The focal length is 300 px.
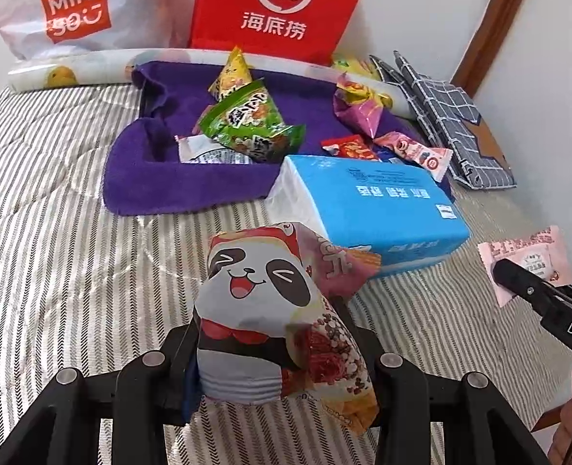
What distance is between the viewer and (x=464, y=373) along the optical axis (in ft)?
0.66

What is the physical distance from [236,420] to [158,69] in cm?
35.8

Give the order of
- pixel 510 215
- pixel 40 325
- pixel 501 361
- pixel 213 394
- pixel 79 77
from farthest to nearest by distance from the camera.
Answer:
1. pixel 510 215
2. pixel 79 77
3. pixel 501 361
4. pixel 40 325
5. pixel 213 394

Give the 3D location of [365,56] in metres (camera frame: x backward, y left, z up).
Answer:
(-0.559, -0.179, 0.387)

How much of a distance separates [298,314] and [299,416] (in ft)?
0.37

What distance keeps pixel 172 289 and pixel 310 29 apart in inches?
16.16

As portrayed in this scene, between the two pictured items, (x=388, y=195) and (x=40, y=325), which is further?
(x=388, y=195)

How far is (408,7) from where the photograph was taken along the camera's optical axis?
0.47 metres

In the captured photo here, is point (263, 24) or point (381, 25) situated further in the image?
point (381, 25)

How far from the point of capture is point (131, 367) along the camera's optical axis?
0.07 meters

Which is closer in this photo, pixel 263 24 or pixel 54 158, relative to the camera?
pixel 54 158

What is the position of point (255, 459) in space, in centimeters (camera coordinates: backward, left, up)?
(-12.7, 1.5, -12.4)

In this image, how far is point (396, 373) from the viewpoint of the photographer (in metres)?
0.07

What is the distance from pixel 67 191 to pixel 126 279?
0.10 meters

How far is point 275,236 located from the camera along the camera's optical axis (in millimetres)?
103

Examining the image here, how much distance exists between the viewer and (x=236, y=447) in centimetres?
12.9

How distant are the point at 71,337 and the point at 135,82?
0.29 metres

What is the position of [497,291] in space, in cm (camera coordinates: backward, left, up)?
(-17.9, -15.9, -4.5)

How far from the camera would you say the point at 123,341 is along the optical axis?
146mm

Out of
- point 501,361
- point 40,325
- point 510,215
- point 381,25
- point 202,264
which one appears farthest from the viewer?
point 381,25

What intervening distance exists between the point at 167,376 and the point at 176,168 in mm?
157

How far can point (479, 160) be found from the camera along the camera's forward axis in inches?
17.77

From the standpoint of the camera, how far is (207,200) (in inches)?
8.52
